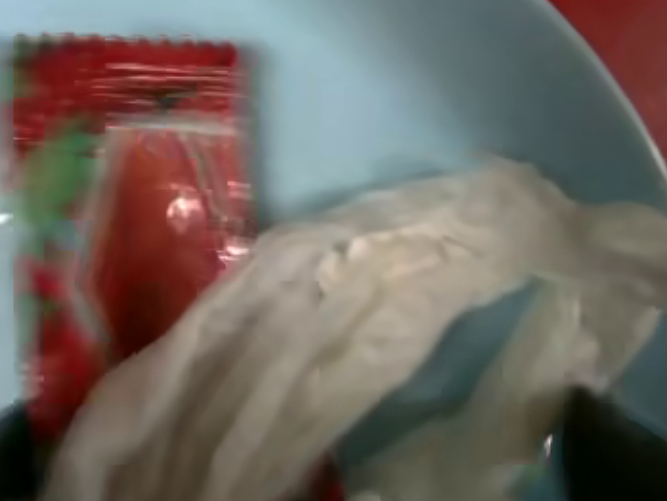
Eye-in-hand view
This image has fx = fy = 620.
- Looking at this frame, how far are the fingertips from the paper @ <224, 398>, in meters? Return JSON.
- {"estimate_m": 0.018}
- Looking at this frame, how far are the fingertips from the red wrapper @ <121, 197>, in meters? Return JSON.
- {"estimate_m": 0.044}
